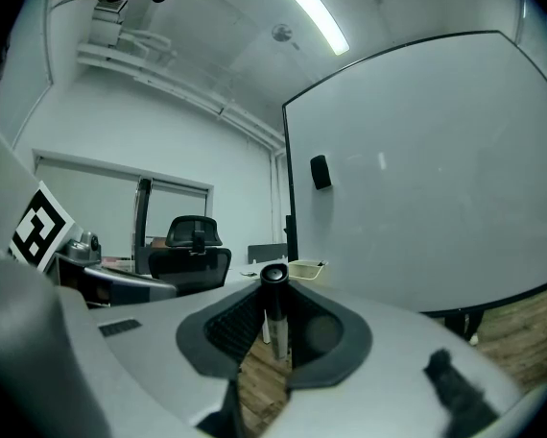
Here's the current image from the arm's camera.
Could you check if the surface at [218, 226] is closer to the camera than 300 cm?
Options: No | Yes
Yes
Report the depth value at the surface at [303, 289].
Options: 4.0 cm | 8.7 cm
8.7 cm
If I'm looking through this camera, how far away is the surface at [205, 161]?
Options: 45.9 cm | 175.0 cm | 71.7 cm | 112.0 cm
175.0 cm
Compute the depth of the black-capped whiteboard marker @ [274, 309] in camera coordinates.
Options: 14.6 cm | 9.7 cm | 22.1 cm | 6.4 cm
9.7 cm
Which is closer: the surface at [298, 142], the surface at [284, 245]?
Options: the surface at [284, 245] | the surface at [298, 142]
the surface at [298, 142]
